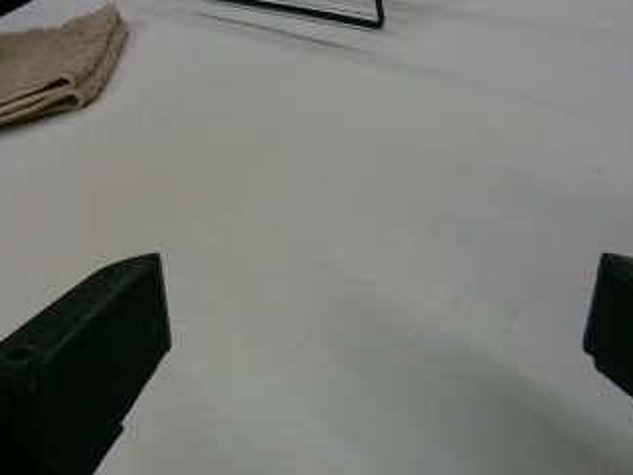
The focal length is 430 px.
Depth ordering question: pixel [521, 101] in front of pixel [560, 177] relative to the camera? Yes or no?
no
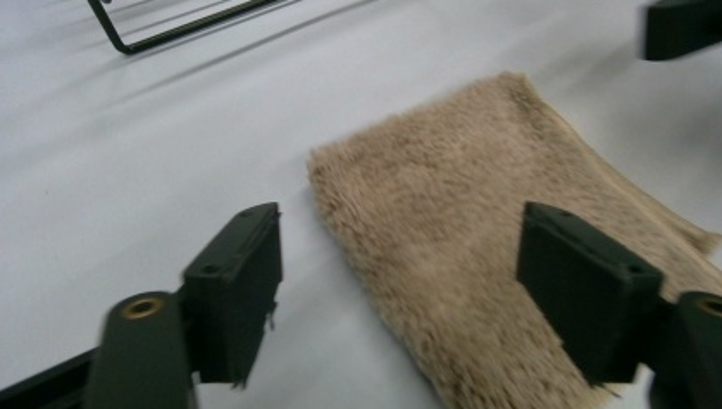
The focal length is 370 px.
Depth ordering question: pixel [672, 52] in front of pixel [233, 75] relative to the camera? Yes or no?
yes
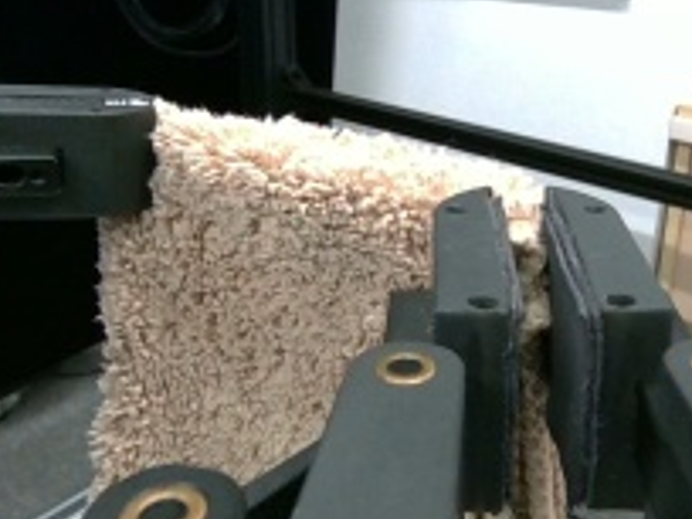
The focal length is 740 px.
Depth ordering question: pixel [266, 493] in front of pixel [568, 130] relative to the camera? Yes or no?
yes
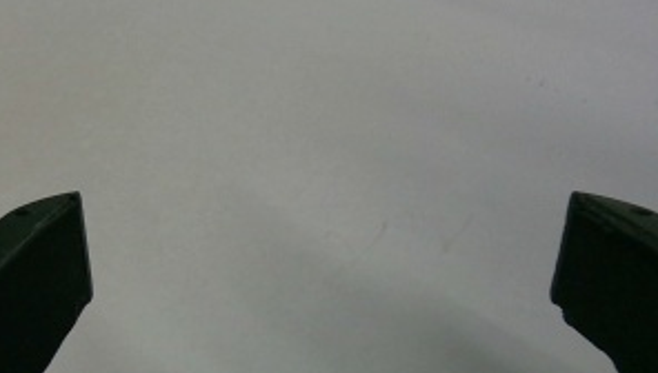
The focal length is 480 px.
Depth ordering question: pixel [38, 125] in front of pixel [103, 220] relative to the camera? Yes or no?
no
